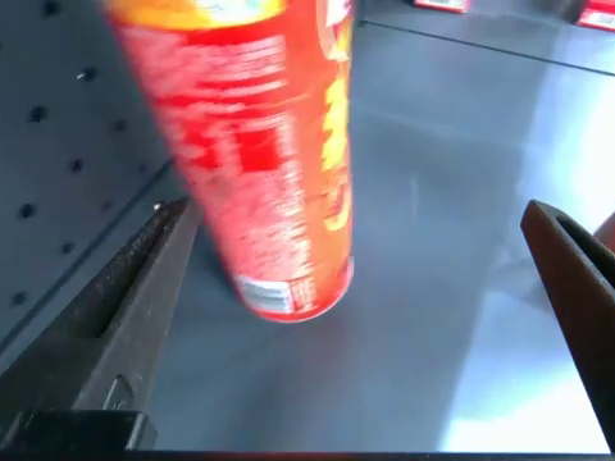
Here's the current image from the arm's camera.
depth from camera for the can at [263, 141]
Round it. around 4 inches
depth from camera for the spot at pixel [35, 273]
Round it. around 6 inches
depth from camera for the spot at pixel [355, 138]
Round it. around 11 inches
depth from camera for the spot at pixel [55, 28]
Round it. around 6 inches
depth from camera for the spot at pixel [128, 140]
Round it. around 7 inches
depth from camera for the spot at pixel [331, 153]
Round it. around 5 inches
